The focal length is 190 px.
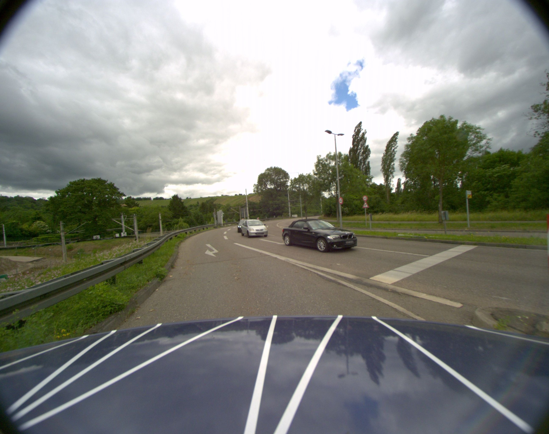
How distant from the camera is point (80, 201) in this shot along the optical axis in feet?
183

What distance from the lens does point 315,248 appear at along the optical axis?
27.4ft

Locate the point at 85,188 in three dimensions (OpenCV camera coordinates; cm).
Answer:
(-6489, -1037, 6586)

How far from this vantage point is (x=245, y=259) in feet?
25.7

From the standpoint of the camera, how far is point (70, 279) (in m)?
4.52

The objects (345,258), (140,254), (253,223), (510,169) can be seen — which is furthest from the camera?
(510,169)

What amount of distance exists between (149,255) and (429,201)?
48.0 meters

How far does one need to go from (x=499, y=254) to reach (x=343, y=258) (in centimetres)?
571

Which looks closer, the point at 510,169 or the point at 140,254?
the point at 140,254

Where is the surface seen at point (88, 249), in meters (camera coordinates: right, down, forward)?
(-44.43, 7.31, 45.78)

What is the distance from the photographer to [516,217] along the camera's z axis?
711 inches

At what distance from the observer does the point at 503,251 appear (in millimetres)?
7430

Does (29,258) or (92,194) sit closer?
(29,258)

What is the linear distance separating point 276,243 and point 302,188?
2427 centimetres

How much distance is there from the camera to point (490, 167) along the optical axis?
3141cm

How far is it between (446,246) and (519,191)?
21121mm

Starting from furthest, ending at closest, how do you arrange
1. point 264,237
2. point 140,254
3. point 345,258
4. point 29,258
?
point 29,258
point 264,237
point 345,258
point 140,254

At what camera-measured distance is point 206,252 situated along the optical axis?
33.0 ft

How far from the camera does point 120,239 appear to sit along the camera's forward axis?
4999cm

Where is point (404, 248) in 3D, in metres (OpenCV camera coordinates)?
(5.97, 1.37, 8.94)

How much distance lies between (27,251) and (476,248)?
2959 inches

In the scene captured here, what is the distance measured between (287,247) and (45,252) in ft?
211
